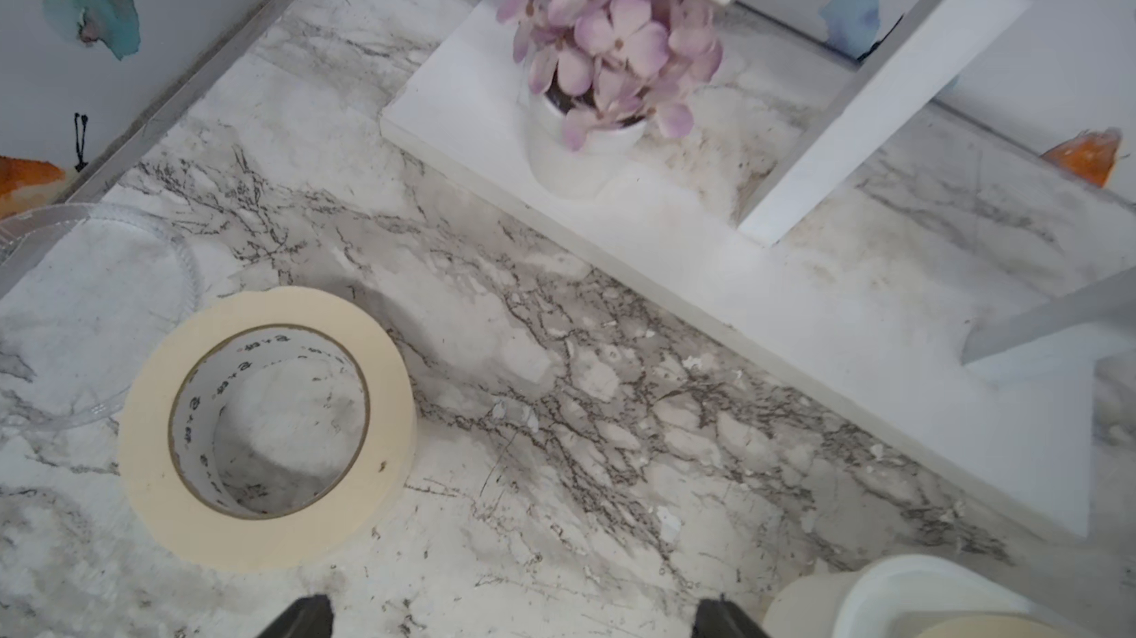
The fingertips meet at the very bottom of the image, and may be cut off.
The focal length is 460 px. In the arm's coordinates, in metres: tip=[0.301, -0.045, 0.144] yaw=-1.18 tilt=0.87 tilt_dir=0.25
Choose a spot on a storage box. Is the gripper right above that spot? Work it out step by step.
Storage box: pixel (915, 572)
Spot straight below the gripper: (465, 586)
Error right in the picture ≈ 0.174 m
Error up in the picture ≈ 0.006 m
Picture right, in the arm's axes = (cos(yaw), sin(yaw)) = (cos(-1.18), sin(-1.18)) = (0.381, -0.925)
Picture up, in the arm's axes = (-sin(yaw), cos(yaw)) = (0.925, 0.381)
Move = error right * picture right + error up * picture up = 0.174 * (0.381, -0.925) + 0.006 * (0.925, 0.381) = (0.072, -0.159) m
New position = tip + move = (0.301, -0.045) + (0.072, -0.159) = (0.373, -0.204) m
Length of the move = sqrt(0.072^2 + (-0.159)^2) = 0.175 m
Lined up (within 0.02 m)? 0.175 >= 0.02, so no
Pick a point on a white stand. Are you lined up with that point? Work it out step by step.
White stand: pixel (701, 241)
Spot straight below the gripper: (465, 586)
Error right in the picture ≈ 0.137 m
Error up in the picture ≈ 0.182 m
Picture right, in the arm's axes = (cos(yaw), sin(yaw)) = (cos(-1.18), sin(-1.18)) = (0.381, -0.925)
Picture up, in the arm's axes = (-sin(yaw), cos(yaw)) = (0.925, 0.381)
Move = error right * picture right + error up * picture up = 0.137 * (0.381, -0.925) + 0.182 * (0.925, 0.381) = (0.221, -0.057) m
New position = tip + move = (0.301, -0.045) + (0.221, -0.057) = (0.522, -0.102) m
Length of the move = sqrt(0.221^2 + (-0.057)^2) = 0.228 m
Lined up (within 0.02 m)? 0.228 >= 0.02, so no
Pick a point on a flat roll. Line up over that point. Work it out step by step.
Flat roll: pixel (393, 405)
Spot straight below the gripper: (465, 586)
Error right in the picture ≈ -0.037 m
Error up in the picture ≈ 0.070 m
Picture right, in the arm's axes = (cos(yaw), sin(yaw)) = (cos(-1.18), sin(-1.18)) = (0.381, -0.925)
Picture up, in the arm's axes = (-sin(yaw), cos(yaw)) = (0.925, 0.381)
Move = error right * picture right + error up * picture up = -0.037 * (0.381, -0.925) + 0.070 * (0.925, 0.381) = (0.051, 0.061) m
New position = tip + move = (0.301, -0.045) + (0.051, 0.061) = (0.352, 0.016) m
Length of the move = sqrt(0.051^2 + 0.061^2) = 0.080 m
Lined up before moving (within 0.02 m)? 0.080 >= 0.02, so no
